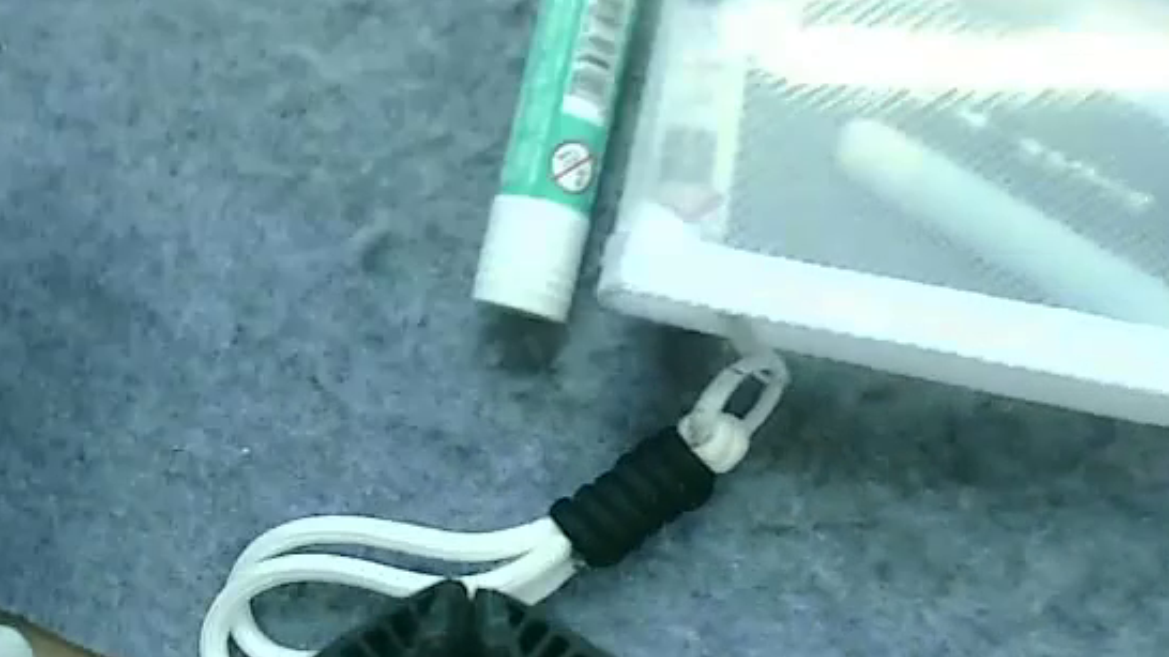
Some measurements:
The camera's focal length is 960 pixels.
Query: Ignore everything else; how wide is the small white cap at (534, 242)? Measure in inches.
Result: About 0.7 inches.
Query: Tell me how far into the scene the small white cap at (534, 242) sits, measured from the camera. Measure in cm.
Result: About 18.3 centimeters.
